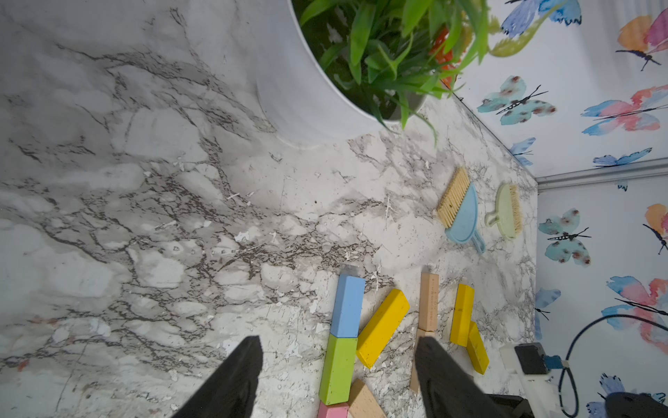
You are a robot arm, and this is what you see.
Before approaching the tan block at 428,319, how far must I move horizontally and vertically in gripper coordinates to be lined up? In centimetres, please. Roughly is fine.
13 cm to the right, 19 cm down.
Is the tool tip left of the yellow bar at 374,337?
Yes.
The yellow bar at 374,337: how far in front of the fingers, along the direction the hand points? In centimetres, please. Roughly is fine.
12 cm.
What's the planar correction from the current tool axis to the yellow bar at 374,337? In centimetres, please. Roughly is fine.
4 cm to the right, 16 cm down.
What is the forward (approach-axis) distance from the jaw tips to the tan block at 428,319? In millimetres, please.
176 mm.
